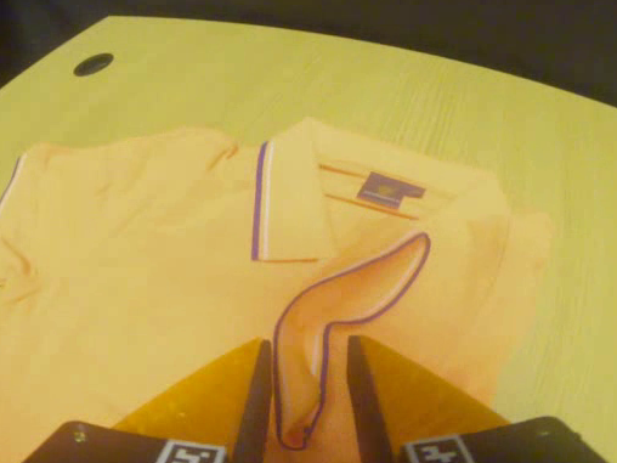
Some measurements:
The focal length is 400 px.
What's the z-distance of the point at <10, 135> from the camera?
A: 2.8 inches B: 6.1 inches C: 29.0 inches D: 13.3 inches
Answer:
D
How far is it from the point at <108, 114> over to the point at <340, 23>?
A: 11.8 inches B: 8.0 inches C: 5.4 inches D: 17.6 inches
Answer:
A
which one closer to camera, the point at <340, 23> or the point at <80, 163>?
A: the point at <340, 23> B: the point at <80, 163>
Answer:
B
Which one's nearer, the point at <343, 120> or the point at <111, 44>?
A: the point at <111, 44> B: the point at <343, 120>
Answer:
B
Measure how far the point at <111, 44> and the point at <10, 135> are from each other.
A: 9.4 inches B: 4.9 inches
Answer:
A
Between the point at <80, 163> and the point at <198, 124>, how far is it?
A: 0.5 inches B: 2.2 inches C: 4.6 inches D: 1.1 inches
Answer:
C
what is distance of the point at <108, 114> to the camera
A: 27.8 inches B: 6.7 inches C: 13.7 inches
Answer:
C
